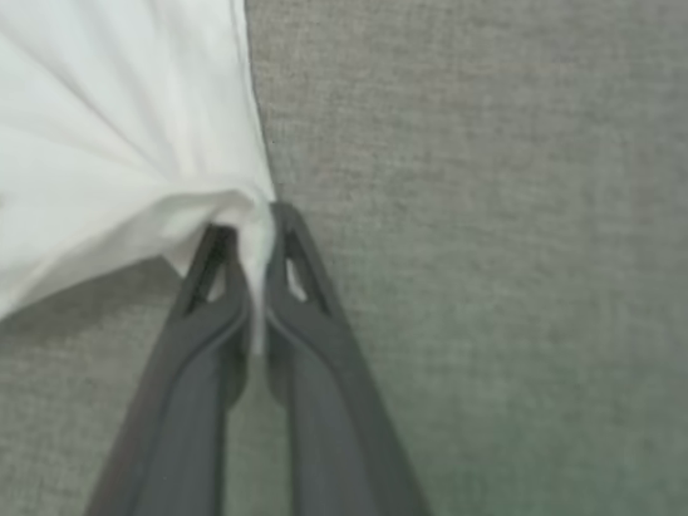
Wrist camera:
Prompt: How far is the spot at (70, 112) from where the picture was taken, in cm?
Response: 12.5 centimeters.

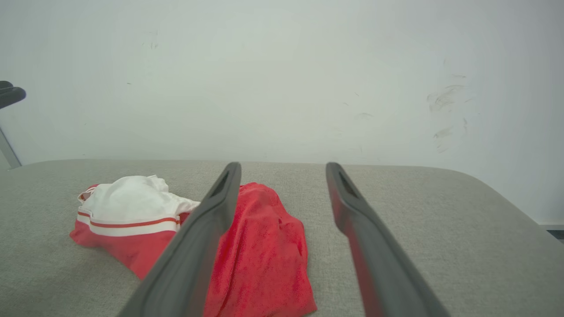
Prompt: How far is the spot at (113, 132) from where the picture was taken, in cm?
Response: 66.5 centimeters.

